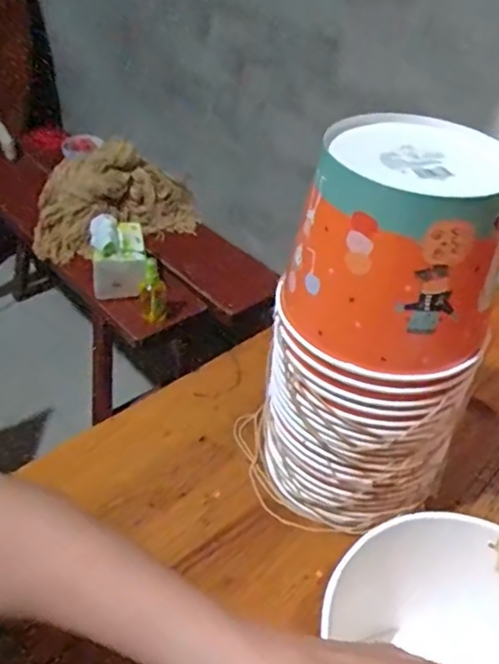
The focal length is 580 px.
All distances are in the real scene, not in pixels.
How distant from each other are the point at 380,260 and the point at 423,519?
0.557 ft

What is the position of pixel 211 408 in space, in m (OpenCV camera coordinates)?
(-0.040, 0.081, 0.621)

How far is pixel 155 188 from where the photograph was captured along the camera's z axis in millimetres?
1264

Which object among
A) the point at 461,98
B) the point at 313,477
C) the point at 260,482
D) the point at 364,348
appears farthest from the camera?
the point at 461,98

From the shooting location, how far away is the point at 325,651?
0.256 m

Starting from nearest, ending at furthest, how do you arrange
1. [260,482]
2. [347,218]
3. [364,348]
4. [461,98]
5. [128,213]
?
[347,218] < [364,348] < [260,482] < [461,98] < [128,213]

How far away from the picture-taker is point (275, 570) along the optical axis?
485 millimetres

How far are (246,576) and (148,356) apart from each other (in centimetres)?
69.1

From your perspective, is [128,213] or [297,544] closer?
[297,544]

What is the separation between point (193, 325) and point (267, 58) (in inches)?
22.65

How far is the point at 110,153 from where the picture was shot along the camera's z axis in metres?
1.217

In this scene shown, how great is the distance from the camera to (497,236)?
14.59 inches

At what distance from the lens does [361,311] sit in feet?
1.302

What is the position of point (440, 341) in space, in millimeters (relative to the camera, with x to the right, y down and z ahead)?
(134, 7, 406)

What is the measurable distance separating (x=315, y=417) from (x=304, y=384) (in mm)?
29

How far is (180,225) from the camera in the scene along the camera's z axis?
1.312 meters

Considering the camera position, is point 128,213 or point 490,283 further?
point 128,213

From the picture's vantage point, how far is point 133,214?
49.71 inches

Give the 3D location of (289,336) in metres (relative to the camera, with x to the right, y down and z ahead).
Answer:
(0.031, 0.003, 0.447)

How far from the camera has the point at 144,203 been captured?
1.262m

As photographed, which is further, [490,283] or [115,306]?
[115,306]

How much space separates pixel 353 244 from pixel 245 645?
0.773 ft

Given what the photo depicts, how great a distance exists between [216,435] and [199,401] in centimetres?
5.1
